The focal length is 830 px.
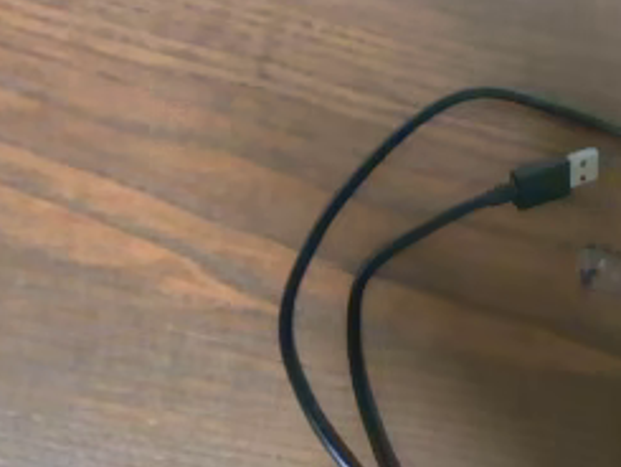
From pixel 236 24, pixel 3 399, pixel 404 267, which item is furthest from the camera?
pixel 236 24

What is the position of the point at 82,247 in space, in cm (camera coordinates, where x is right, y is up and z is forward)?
(-7.5, -0.5, 28.3)

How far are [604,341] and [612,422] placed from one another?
0.029 meters

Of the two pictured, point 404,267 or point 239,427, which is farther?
point 404,267

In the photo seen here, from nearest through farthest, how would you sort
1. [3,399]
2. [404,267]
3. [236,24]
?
[3,399], [404,267], [236,24]

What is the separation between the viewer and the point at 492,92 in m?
0.311

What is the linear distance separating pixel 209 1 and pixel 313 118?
0.195 ft

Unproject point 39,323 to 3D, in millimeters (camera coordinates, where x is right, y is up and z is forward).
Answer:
(-87, -30, 274)

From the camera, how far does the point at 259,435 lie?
26.7 centimetres

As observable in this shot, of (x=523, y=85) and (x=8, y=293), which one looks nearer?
(x=8, y=293)

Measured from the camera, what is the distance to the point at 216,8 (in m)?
0.315

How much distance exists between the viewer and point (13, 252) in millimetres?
281

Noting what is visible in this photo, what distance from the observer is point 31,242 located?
0.927 ft

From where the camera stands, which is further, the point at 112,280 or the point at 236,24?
the point at 236,24

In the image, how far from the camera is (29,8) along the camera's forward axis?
310 millimetres

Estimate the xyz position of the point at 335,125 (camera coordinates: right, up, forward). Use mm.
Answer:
(10, 39, 304)

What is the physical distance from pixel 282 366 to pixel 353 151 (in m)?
0.083

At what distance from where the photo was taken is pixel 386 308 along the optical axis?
0.283 metres

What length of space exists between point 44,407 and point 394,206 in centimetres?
13.5

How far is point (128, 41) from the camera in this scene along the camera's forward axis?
0.308 meters

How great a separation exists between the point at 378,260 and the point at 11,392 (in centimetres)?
12.7

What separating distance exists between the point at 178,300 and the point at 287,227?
4.5cm

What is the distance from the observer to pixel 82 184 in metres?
0.290
